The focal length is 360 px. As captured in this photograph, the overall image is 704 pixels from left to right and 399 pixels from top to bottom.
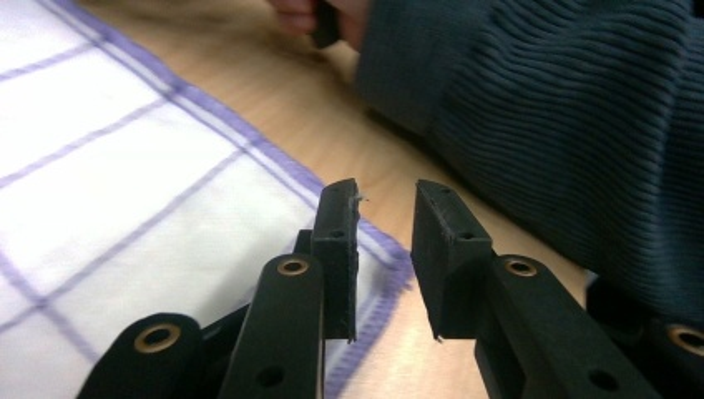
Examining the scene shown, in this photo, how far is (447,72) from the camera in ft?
0.554

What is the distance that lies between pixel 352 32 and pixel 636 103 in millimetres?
135

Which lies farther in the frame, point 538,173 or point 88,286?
point 538,173

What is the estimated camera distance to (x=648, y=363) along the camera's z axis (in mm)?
57

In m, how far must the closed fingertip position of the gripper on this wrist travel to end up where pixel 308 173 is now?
0.068

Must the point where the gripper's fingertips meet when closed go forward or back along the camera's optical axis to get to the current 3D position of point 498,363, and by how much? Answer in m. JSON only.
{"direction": "back", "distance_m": 0.046}

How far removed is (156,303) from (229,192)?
0.052 m

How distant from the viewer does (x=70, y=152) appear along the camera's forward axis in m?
0.144

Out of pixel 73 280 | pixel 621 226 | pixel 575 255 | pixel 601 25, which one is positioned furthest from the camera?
pixel 575 255

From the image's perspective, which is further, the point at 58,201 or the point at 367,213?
the point at 367,213

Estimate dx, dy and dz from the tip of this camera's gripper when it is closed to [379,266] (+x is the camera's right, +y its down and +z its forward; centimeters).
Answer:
(0.2, 2.2, 4.5)

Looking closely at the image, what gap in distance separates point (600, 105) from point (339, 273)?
0.139 metres

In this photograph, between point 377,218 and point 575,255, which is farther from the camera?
point 575,255

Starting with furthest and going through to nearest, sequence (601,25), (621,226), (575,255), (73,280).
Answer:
(575,255), (621,226), (601,25), (73,280)

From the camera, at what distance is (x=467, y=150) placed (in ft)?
0.607

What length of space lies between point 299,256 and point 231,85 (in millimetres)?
149

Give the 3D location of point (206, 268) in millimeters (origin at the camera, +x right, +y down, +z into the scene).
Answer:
(-54, 26, 134)

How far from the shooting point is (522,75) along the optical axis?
159mm

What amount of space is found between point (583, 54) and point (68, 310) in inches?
8.29

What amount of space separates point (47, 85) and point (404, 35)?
0.161 meters

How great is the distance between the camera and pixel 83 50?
17.5 cm

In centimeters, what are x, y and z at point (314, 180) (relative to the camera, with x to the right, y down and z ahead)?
(-1.8, -0.9, 17.0)

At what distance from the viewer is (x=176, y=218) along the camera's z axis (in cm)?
14.1

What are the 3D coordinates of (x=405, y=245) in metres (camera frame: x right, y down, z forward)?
(0.025, 0.021, 0.171)

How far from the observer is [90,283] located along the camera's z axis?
120mm

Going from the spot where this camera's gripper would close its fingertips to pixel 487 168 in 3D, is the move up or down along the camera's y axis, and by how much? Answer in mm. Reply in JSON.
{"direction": "up", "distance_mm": 23}

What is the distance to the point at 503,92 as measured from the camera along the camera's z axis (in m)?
0.164
